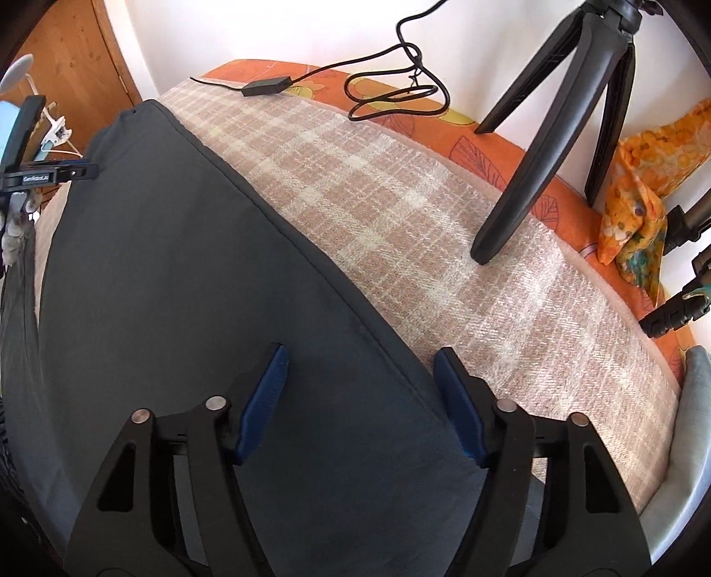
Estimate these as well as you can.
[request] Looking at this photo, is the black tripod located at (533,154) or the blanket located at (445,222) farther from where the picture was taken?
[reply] the blanket
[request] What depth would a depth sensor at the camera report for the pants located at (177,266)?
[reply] 14.1 cm
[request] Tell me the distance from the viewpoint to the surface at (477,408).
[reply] 7.4 cm
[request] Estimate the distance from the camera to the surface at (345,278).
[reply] 13.1 cm
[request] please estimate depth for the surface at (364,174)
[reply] 16.6 cm
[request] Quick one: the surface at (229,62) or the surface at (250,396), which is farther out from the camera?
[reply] the surface at (229,62)
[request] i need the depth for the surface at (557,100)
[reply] 8.0 cm
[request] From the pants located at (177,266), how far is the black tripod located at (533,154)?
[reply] 20.1 cm
